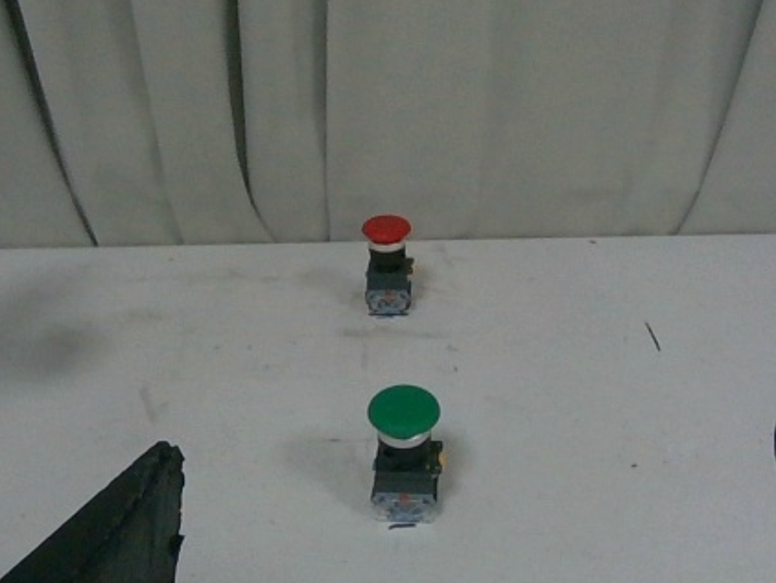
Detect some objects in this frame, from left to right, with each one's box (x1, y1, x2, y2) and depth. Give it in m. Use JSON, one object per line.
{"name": "red push button", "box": [361, 216, 411, 245], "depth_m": 0.569}
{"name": "green push button", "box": [369, 386, 441, 439], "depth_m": 0.383}

